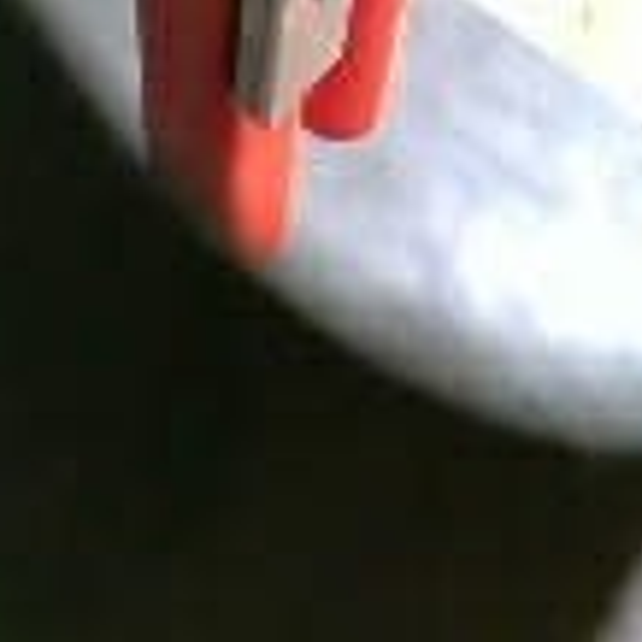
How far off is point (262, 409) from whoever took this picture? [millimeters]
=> 98 millimeters
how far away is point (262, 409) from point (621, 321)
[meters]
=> 0.297 meters
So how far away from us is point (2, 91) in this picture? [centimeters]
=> 11.3 centimeters
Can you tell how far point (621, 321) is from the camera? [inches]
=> 14.6 inches
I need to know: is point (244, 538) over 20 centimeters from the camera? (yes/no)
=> no
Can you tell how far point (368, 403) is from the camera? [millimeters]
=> 94 millimeters
